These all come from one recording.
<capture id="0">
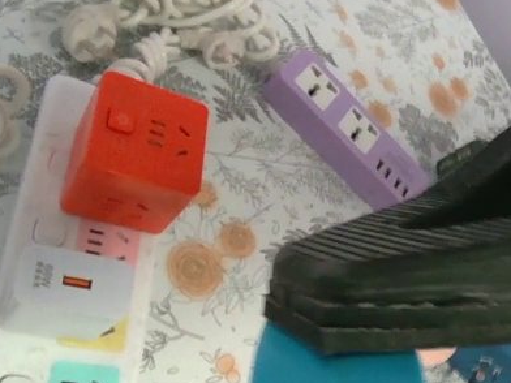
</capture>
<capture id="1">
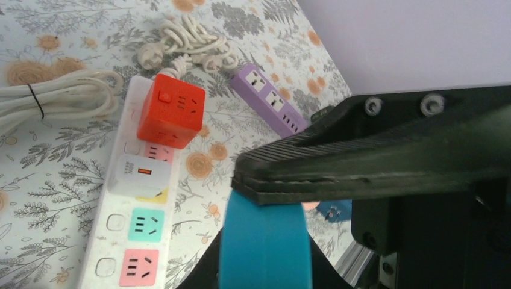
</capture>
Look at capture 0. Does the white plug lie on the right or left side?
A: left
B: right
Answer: A
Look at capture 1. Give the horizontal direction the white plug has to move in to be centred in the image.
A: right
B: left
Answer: A
